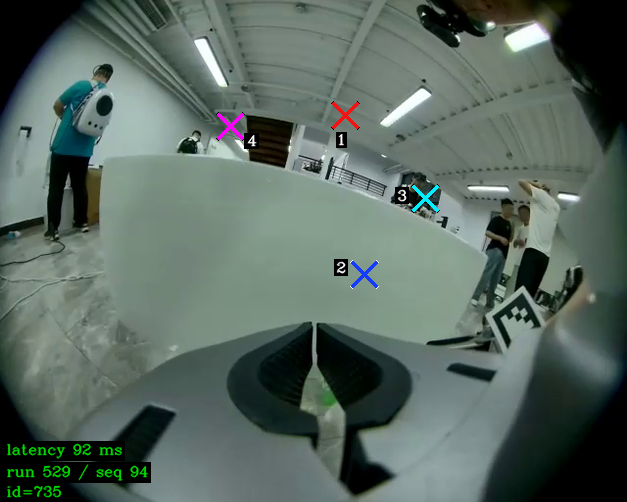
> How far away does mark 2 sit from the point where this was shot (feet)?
1.0
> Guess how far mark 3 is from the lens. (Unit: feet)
20.3
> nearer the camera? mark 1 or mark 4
mark 1
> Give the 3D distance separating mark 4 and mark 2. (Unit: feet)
17.9
